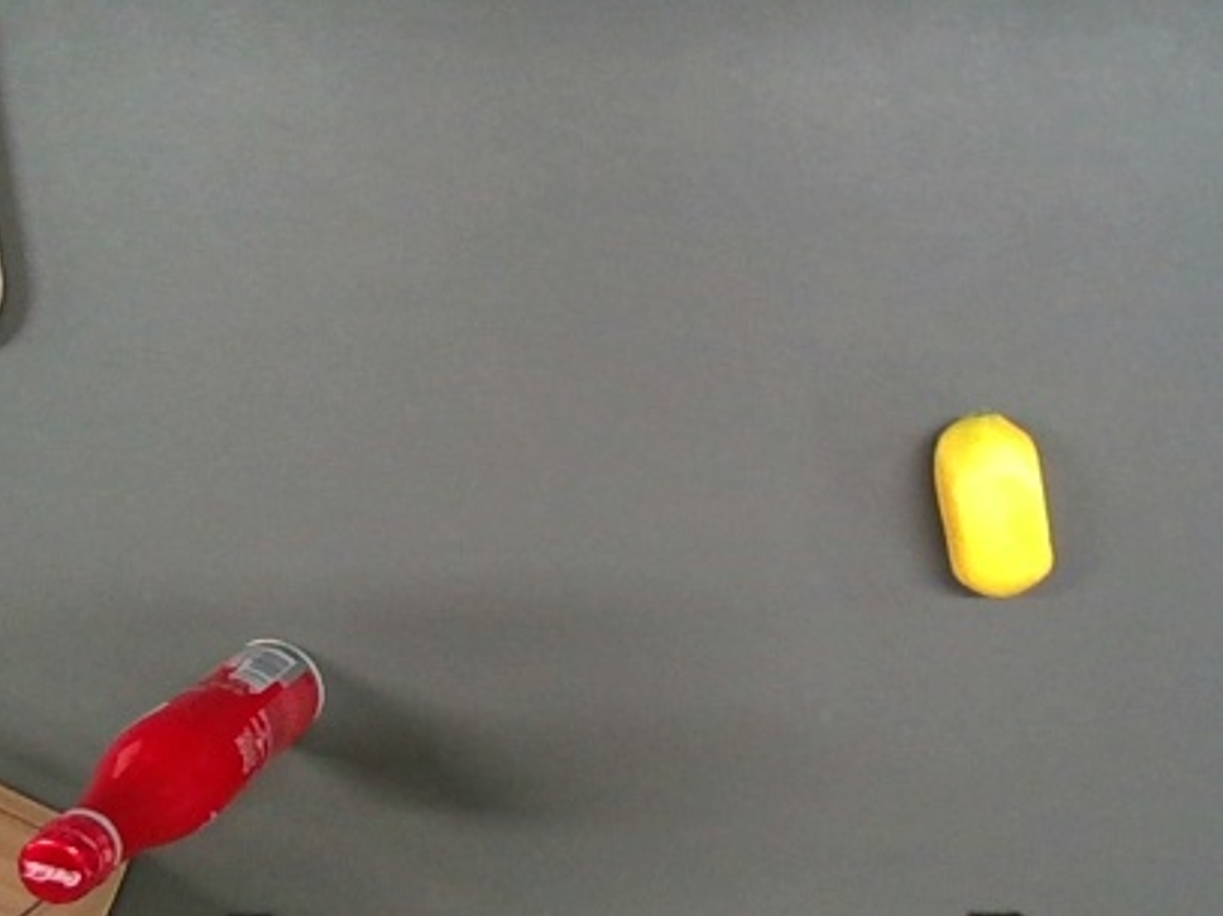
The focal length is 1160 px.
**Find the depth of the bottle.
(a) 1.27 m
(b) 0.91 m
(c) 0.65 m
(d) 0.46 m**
d

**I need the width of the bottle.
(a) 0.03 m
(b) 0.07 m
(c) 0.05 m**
c

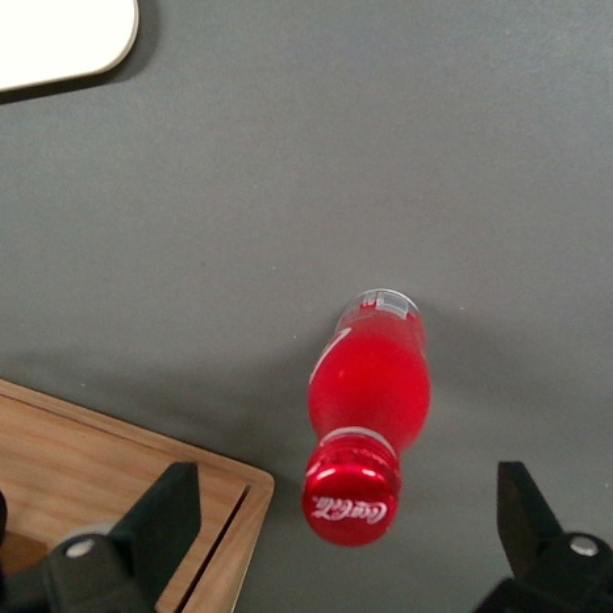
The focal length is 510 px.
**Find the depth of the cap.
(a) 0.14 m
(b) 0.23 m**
a

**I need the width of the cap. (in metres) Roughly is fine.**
0.03 m

